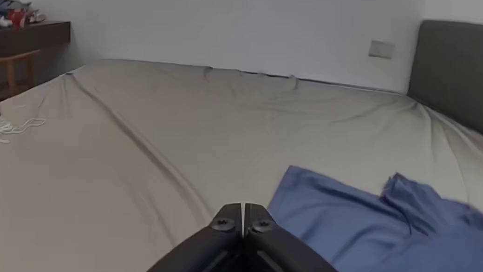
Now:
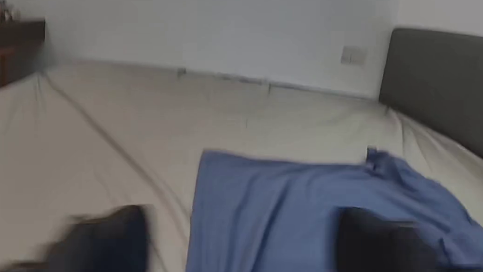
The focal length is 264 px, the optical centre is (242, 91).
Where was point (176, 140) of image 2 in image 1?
[202, 139]
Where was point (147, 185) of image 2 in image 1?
[172, 185]
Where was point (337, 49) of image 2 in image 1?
[364, 44]
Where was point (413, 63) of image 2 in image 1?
[442, 57]
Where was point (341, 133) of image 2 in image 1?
[370, 130]
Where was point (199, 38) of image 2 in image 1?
[224, 36]
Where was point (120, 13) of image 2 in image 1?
[145, 12]
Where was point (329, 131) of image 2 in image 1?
[357, 128]
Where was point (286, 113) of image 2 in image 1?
[313, 110]
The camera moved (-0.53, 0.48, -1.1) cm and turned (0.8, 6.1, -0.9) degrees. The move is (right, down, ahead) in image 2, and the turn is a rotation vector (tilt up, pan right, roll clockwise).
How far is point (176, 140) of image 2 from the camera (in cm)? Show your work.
In image 1: (202, 139)
Lens distortion: small
Without the rotation = (202, 139) rotated by (-0.8, -6.1, 0.9) degrees = (172, 143)
Parallax in x = 172 − 176 = -4 px, too small to triangulate
Depth by eye ≈ 68.7 cm
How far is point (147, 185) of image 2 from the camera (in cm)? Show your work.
In image 1: (172, 185)
Lens distortion: too large to triangulate
Depth by eye ≈ 48.2 cm
